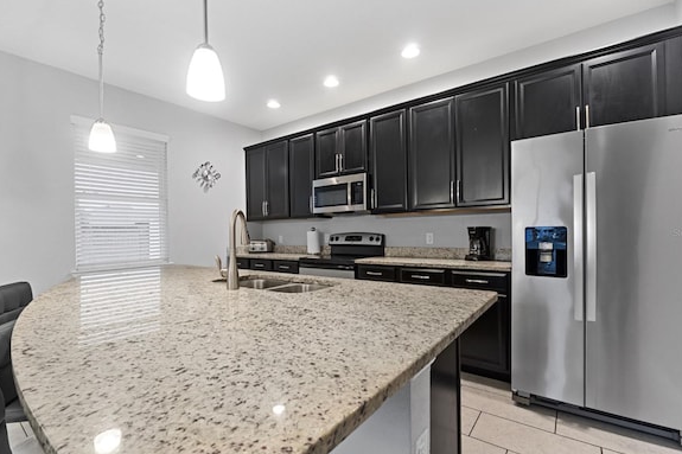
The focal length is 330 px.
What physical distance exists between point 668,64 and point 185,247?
4730 millimetres

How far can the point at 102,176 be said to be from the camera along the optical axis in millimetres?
3503

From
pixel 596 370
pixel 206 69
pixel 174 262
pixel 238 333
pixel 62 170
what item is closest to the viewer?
pixel 238 333

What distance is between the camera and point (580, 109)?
8.06 ft

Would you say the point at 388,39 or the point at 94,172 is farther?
the point at 94,172

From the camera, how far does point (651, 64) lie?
7.38 feet

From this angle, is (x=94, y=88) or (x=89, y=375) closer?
(x=89, y=375)

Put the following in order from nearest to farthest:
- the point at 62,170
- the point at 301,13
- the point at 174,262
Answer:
the point at 301,13, the point at 62,170, the point at 174,262

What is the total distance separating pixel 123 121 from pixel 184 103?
0.75 meters

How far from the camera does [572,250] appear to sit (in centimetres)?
211

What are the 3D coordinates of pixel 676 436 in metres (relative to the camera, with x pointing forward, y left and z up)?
(1.85, -1.86, -1.17)

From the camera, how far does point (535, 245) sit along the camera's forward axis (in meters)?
2.25

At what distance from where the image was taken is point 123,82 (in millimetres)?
3470

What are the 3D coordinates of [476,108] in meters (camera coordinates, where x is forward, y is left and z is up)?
(2.93, -1.18, 1.03)

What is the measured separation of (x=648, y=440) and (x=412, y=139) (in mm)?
2730

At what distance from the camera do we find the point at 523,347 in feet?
7.49

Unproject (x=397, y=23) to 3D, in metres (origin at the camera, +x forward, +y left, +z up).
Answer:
(2.58, -0.43, 1.56)

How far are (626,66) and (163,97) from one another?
4383mm

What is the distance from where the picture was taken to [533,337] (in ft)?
7.36

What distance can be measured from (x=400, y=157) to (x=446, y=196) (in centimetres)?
64

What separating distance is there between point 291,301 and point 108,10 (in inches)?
101

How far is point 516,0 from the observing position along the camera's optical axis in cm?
236

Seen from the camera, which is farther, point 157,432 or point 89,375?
point 89,375
